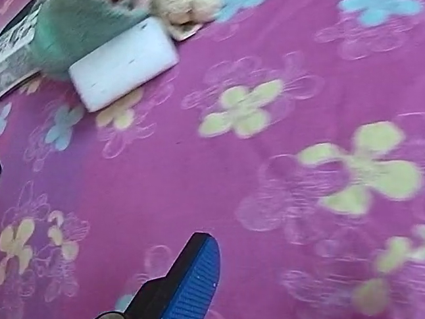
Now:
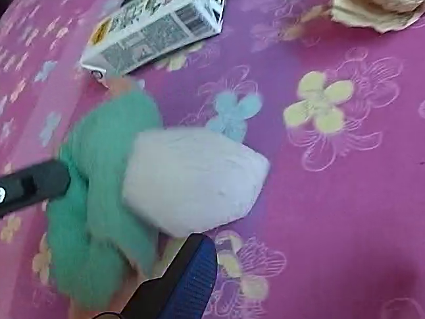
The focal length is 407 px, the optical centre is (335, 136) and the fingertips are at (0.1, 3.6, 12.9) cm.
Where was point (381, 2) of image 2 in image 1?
[159, 15]
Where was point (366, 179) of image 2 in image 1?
[142, 159]
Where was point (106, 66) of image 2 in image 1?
out of view
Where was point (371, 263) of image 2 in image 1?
[141, 220]
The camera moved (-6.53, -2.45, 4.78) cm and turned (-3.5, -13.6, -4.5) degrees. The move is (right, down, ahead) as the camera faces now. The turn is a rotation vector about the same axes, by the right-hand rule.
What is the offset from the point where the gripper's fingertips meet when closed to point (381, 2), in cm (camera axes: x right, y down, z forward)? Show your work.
Same point in image 1: (159, 15)
Lens distortion: too large to triangulate
Depth by eye ≈ 18.2 cm
Right of the camera ≈ 2.2 cm
Down from the camera ≈ -6.2 cm
From the fingertips = (right, down, depth) - fingertips = (2.2, -6.2, 18.2) - (0.1, 3.6, 12.9) = (2.1, -9.8, 5.3) cm
If I closed now, would that point be between the fingertips? no
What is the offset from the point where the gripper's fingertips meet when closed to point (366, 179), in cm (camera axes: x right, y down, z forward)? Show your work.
Same point in image 1: (142, 159)
Lens distortion: too large to triangulate
Depth by eye ≈ 16.8 cm
Right of the camera = (x - centre x) · depth / focal length = (366 - 335) · 16.8 / 407 = 1.3 cm
Down from the camera = (y - centre y) · depth / focal length = (179 - 136) · 16.8 / 407 = 1.8 cm
From the fingertips = (right, down, depth) - fingertips = (1.3, 1.8, 16.8) - (0.1, 3.6, 12.9) = (1.2, -1.8, 3.9) cm
If I closed now, would that point be between the fingertips? no
